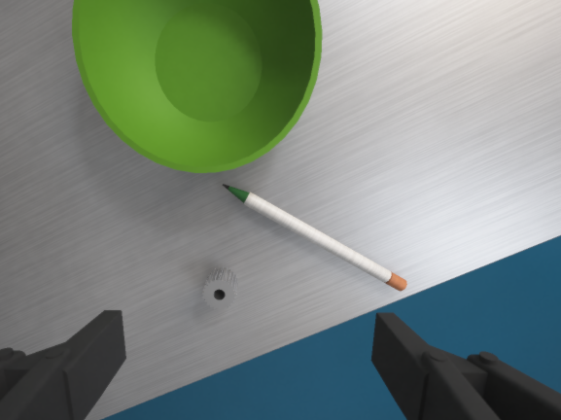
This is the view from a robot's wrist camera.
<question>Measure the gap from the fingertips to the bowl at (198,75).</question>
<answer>About 13.6 centimetres.</answer>
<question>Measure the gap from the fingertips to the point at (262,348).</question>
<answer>About 9.5 centimetres.</answer>
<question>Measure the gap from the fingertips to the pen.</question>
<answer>About 8.0 centimetres.</answer>
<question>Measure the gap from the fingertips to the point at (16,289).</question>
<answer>About 17.4 centimetres.</answer>
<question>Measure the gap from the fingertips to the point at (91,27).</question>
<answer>About 15.3 centimetres.</answer>
